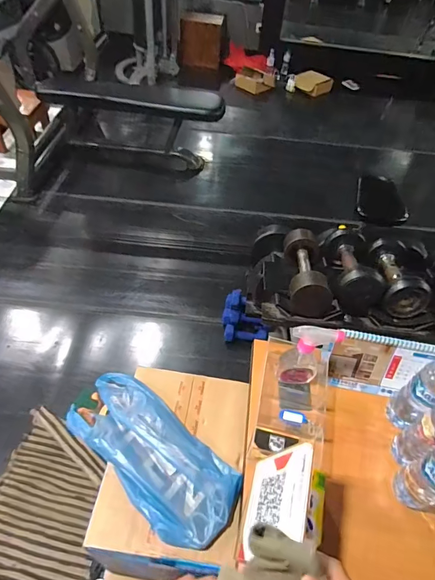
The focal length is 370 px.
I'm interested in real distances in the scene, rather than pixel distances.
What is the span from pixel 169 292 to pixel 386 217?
1249 mm

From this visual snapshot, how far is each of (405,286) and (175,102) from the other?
7.754ft

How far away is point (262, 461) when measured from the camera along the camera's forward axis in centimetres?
65.3

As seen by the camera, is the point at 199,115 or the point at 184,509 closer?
the point at 184,509

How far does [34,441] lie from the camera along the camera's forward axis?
1491 mm

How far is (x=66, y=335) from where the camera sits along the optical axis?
1.97 meters

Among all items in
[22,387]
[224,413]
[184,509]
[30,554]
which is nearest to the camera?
[184,509]

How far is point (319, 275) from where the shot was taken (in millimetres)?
864

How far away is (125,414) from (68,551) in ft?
2.87

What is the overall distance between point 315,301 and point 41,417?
1282 millimetres

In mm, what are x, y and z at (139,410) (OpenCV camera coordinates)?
(-155, 240, 747)

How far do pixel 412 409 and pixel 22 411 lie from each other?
156.0 centimetres

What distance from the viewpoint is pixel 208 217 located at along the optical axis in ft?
8.44

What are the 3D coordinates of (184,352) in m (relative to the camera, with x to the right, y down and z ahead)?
(-0.168, 0.322, 1.917)

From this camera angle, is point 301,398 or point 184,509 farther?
point 301,398

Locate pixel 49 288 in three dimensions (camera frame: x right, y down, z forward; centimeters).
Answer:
(-95.2, -1.0, 212.9)

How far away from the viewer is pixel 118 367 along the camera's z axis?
181.1 cm

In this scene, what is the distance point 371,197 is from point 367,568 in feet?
5.80

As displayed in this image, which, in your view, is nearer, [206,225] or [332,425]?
[332,425]

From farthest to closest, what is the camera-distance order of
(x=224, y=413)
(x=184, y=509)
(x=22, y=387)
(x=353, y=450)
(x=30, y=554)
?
1. (x=22, y=387)
2. (x=30, y=554)
3. (x=224, y=413)
4. (x=353, y=450)
5. (x=184, y=509)

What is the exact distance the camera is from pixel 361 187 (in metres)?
2.02

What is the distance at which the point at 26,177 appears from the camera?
7.976ft

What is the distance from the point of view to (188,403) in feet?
2.77
